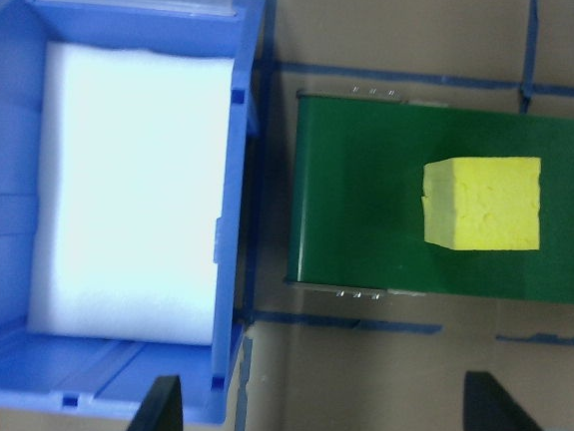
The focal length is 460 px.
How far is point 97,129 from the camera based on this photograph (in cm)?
40.2

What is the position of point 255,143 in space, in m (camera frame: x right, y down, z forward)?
(-0.030, -0.068, 0.433)

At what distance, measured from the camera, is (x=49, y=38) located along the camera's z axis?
1.306 ft

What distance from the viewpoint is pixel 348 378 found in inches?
17.44

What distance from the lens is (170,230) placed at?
40.6 cm

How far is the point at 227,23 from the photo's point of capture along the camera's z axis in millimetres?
369

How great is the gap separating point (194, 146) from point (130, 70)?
3.37 inches

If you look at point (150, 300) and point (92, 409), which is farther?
point (150, 300)

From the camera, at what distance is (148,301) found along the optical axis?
407mm

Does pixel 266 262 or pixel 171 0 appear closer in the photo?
pixel 171 0

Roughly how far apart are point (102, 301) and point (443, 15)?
0.41 metres

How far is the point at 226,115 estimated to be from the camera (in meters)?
0.40

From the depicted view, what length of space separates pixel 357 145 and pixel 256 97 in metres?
0.12

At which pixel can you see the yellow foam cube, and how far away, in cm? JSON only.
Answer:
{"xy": [482, 203], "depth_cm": 31.0}

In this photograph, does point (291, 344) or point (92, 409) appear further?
point (291, 344)

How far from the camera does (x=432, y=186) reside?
0.35m

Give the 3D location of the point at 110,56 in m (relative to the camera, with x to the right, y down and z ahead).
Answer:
(-0.153, -0.138, 0.400)

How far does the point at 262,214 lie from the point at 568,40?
0.33 m
